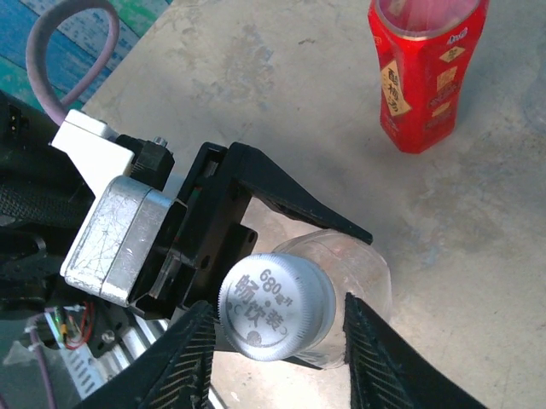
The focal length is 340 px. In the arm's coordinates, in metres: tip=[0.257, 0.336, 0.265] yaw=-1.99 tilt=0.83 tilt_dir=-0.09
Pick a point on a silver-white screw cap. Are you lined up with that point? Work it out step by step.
Silver-white screw cap: at (275, 307)
Where the gripper would land if lowered vertically: (278, 316)
Gap right in the image ≈ 0.001 m
Gap up in the image ≈ 0.003 m
Image right, in the arm's axes = (cos(yaw), sin(yaw)) = (cos(-1.99), sin(-1.99)) = (-0.407, -0.913)
Image up, in the arm's axes = (-sin(yaw), cos(yaw)) = (0.913, -0.407)
Move = gap right · image right + gap up · image up = 0.001 · (-0.407, -0.913) + 0.003 · (0.913, -0.407) = (0.002, -0.002) m
Target = tip + move = (0.257, 0.336) + (0.002, -0.002) = (0.259, 0.334) m
Length of the move = √(0.002² + (-0.002)²) = 0.003 m
Lined up (within 0.02 m)? 0.003 < 0.02, so yes
